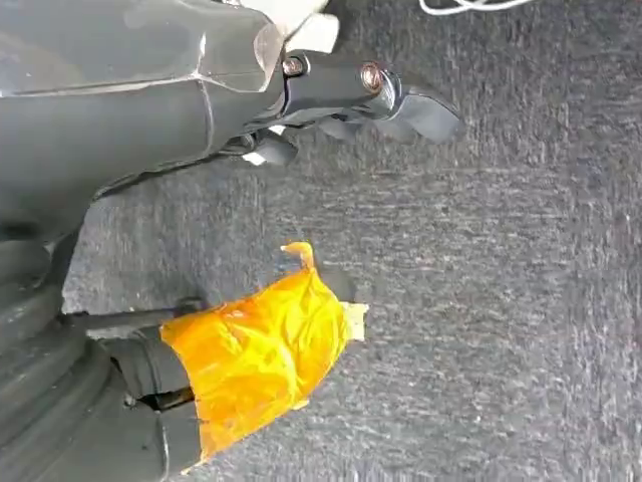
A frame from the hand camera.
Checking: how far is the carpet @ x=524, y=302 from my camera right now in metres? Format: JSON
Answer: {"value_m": 0.588}
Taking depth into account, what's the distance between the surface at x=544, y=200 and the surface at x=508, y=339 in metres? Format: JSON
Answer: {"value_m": 0.205}
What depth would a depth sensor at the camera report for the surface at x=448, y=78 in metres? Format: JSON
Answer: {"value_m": 0.633}
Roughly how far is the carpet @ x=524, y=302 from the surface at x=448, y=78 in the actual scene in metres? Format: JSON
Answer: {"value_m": 0.348}
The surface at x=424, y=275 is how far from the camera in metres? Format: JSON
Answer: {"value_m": 0.654}
